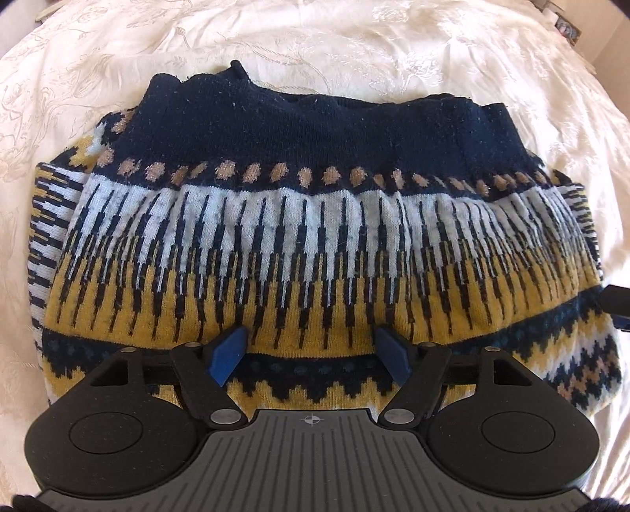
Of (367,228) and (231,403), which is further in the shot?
(367,228)

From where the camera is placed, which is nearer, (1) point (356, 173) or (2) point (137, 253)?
(2) point (137, 253)

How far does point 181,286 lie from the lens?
13.2 cm

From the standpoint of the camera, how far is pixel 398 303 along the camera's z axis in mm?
141

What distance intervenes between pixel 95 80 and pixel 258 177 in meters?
0.22

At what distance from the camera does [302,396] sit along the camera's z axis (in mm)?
122

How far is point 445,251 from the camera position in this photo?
15.3 cm

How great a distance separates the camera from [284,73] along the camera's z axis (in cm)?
19.3

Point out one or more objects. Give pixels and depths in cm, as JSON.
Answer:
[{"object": "folded sweater", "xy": [310, 236], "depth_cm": 14.3}, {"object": "bed", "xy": [354, 47], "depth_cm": 21.9}]

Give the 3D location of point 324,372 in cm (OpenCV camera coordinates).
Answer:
(0.6, 4.9, 12.7)

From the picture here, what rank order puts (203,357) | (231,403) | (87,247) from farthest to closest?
(87,247)
(203,357)
(231,403)

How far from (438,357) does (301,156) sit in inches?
4.96

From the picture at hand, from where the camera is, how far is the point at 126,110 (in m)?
0.15

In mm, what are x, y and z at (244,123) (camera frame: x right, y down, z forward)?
(-40, -83, 158)

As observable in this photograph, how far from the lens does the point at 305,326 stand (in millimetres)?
133

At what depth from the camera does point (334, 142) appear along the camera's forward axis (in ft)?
0.54

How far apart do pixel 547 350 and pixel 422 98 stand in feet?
0.71

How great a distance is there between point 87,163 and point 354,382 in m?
0.21
